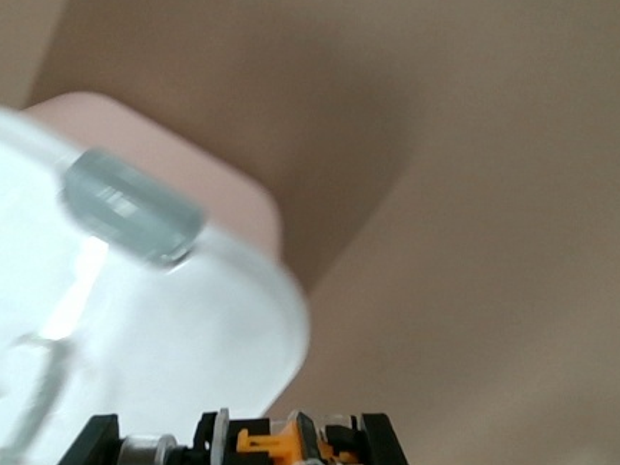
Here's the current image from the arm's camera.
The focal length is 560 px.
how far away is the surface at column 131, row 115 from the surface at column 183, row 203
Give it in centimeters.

That's roughly 14.6 cm.

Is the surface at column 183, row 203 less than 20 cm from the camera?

no

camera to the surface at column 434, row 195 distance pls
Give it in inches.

Around 16.4 in.

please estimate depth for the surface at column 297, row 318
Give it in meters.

I'd estimate 0.290 m.

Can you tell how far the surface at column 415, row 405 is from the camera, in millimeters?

Roughly 520 mm.

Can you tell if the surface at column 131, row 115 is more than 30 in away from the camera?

no

